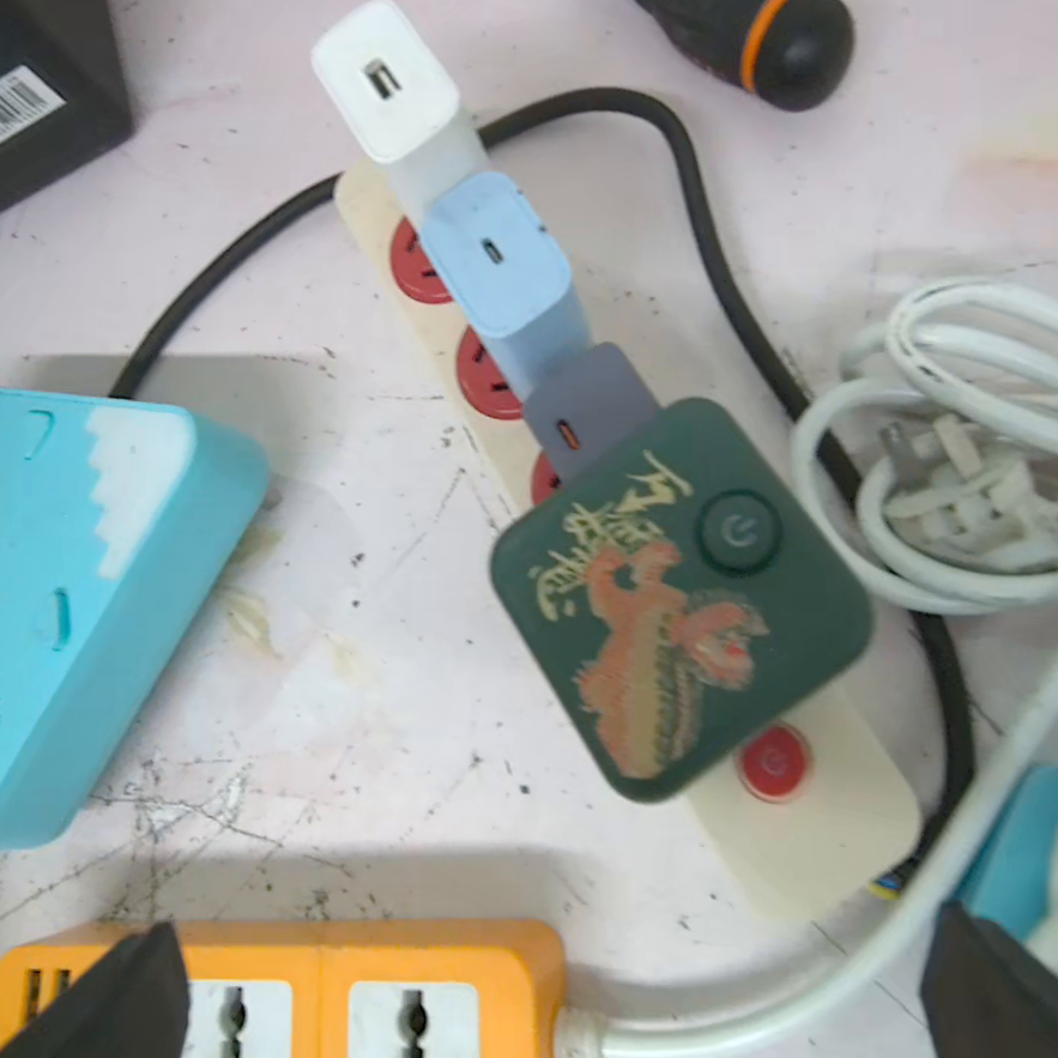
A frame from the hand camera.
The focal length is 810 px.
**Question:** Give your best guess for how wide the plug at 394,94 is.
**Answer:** The plug at 394,94: about 0.027 m.

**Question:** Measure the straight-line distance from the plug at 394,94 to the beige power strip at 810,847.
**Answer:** My estimate is 0.197 m.

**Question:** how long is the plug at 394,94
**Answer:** Somewhere around 0.050 m.

